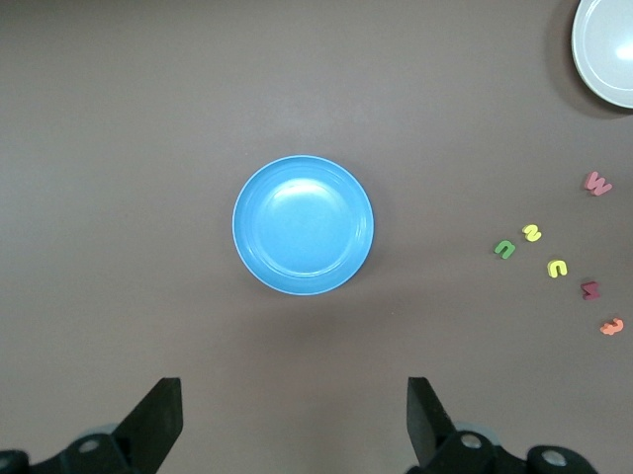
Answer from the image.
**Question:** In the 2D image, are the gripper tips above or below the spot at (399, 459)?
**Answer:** above

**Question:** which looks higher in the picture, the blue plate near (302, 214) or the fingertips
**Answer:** the blue plate near (302, 214)

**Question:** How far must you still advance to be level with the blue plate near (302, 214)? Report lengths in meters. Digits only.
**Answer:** 0.393

